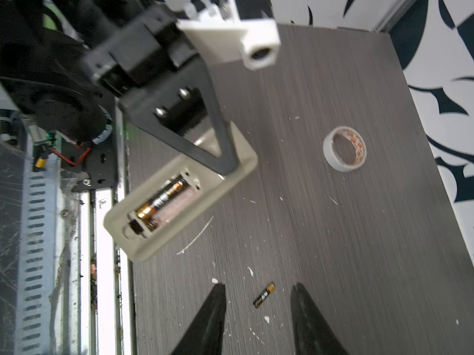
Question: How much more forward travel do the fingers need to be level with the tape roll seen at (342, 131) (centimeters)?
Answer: 37.8 centimeters

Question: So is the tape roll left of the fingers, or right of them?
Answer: right

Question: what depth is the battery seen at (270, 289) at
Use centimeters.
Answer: 33.8 centimeters

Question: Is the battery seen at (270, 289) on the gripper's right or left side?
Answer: right

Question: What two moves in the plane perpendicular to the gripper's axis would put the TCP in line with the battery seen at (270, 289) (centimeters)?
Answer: right: 2.0 centimeters / down: 22.0 centimeters

